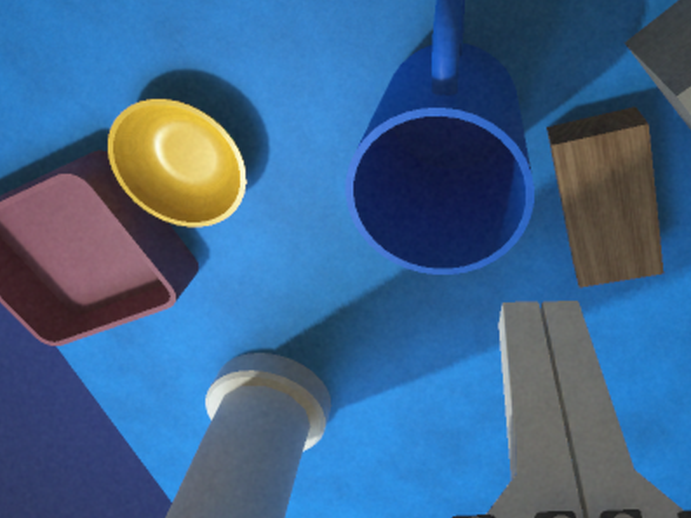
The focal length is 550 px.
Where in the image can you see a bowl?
[176, 162]

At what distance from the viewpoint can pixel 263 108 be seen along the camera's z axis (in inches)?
12.02

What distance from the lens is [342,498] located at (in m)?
0.50

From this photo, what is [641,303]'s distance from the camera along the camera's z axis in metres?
0.32

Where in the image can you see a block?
[608,197]

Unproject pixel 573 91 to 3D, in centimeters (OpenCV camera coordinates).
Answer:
(11.7, -8.6, 26.1)

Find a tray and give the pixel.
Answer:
(73, 252)

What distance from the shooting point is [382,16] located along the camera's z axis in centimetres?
26.2

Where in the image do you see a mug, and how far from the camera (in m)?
(444, 166), 0.296 m

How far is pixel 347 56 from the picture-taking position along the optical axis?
27.8cm

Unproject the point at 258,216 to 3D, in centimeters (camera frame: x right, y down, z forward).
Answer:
(-5.2, -2.7, 34.8)

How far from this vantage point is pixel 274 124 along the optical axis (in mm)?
309

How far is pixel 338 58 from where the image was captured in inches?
11.00

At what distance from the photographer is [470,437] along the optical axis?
424mm
